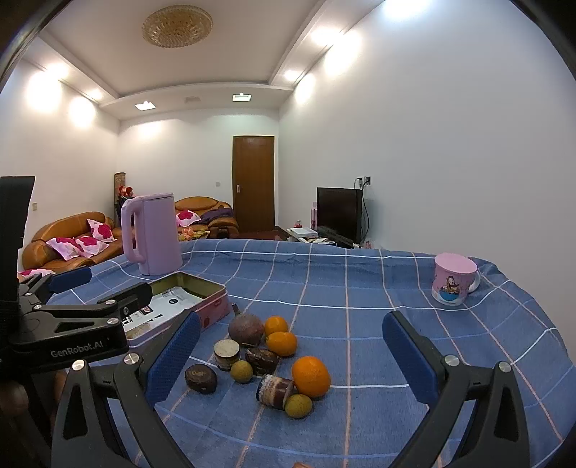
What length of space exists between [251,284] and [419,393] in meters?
0.443

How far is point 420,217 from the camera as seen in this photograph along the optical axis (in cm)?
121.8

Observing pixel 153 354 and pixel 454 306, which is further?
pixel 454 306

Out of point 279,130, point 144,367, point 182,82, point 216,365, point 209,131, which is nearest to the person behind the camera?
point 144,367

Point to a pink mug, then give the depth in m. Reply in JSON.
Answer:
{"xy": [454, 283], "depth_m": 0.347}

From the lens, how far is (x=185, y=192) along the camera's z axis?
4014mm

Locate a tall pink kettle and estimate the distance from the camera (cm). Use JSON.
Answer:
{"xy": [151, 234], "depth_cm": 49.8}

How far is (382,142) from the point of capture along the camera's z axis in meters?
1.463

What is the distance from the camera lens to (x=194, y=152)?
388.8 centimetres

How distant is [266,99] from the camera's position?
363.2cm

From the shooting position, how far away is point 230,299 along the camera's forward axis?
416mm

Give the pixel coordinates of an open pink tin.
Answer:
[187, 302]

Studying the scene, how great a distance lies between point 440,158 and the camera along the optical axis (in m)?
0.981

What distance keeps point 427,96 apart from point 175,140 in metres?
4.415

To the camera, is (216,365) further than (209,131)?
No

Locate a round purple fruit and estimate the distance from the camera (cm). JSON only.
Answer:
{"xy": [246, 329], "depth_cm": 27.2}

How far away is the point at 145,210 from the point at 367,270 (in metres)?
0.573

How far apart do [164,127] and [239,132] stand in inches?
64.61

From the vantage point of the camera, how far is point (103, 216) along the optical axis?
2.643m

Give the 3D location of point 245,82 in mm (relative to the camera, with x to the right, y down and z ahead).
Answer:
(-771, -2833, 2971)

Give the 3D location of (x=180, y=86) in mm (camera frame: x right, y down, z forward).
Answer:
(-1871, -2733, 2652)
